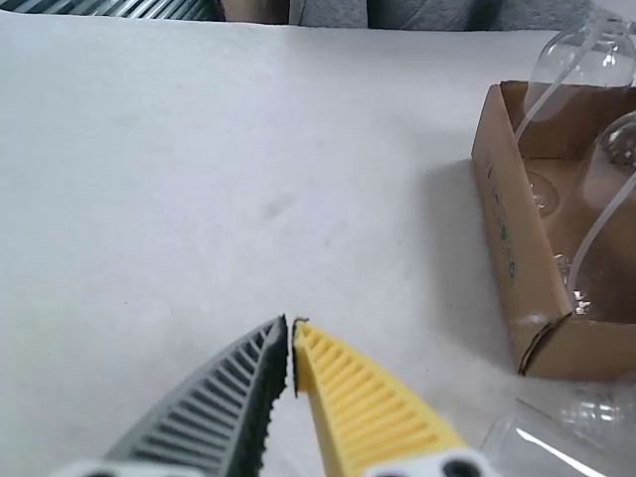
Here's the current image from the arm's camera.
Estimate the camera's range to the point at <238, 194>. Tell me briefly.
Answer: Roughly 0.347m from the viewpoint.
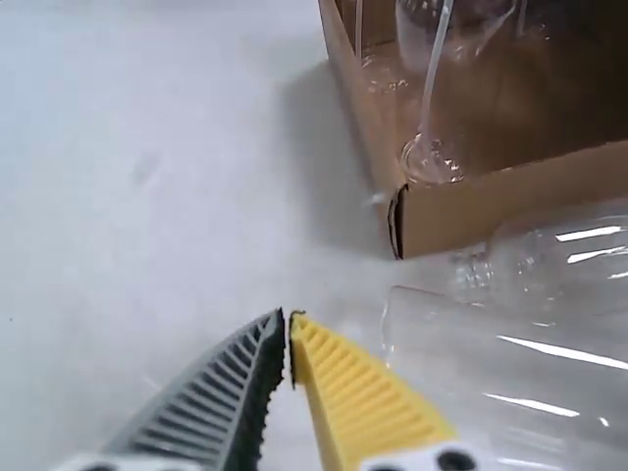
Estimate the camera's range to the point at <212, 370>. Tell me briefly.
Answer: Roughly 0.102m from the viewpoint.
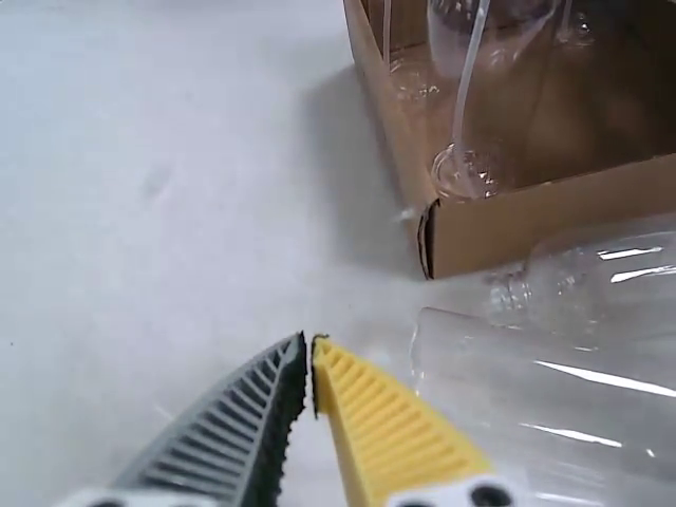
Estimate the camera's range to the point at <589, 97>. Tell me briefly.
Answer: Roughly 0.275m from the viewpoint.
